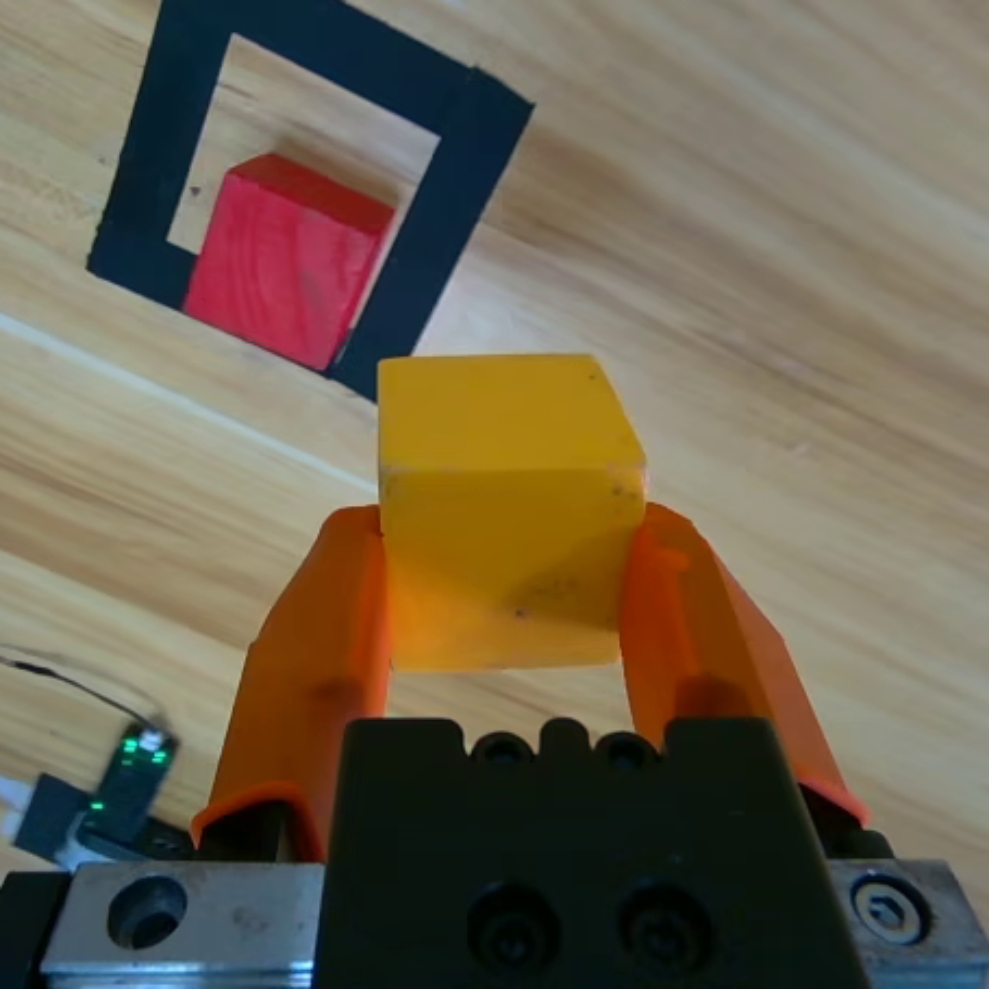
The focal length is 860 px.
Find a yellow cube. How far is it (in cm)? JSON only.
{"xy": [514, 461], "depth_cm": 12.8}
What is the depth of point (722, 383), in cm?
26.8
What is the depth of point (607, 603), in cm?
14.0
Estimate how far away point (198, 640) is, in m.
0.33
